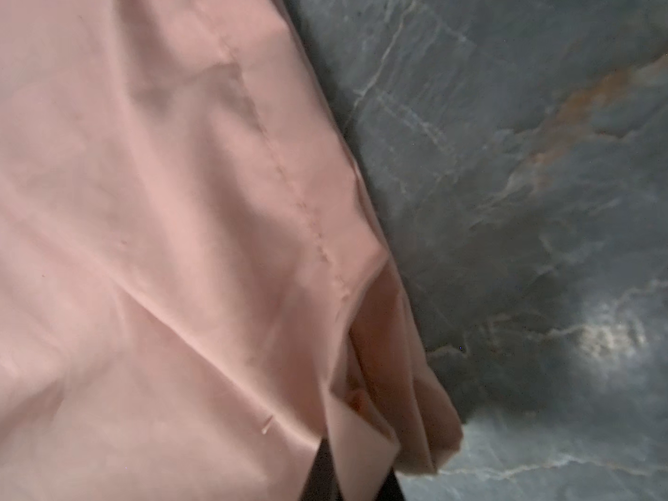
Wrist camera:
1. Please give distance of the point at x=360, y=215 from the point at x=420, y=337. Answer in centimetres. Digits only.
4.1
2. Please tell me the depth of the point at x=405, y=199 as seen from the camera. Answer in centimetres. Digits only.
8.8
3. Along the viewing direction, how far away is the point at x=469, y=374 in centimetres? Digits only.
9.3
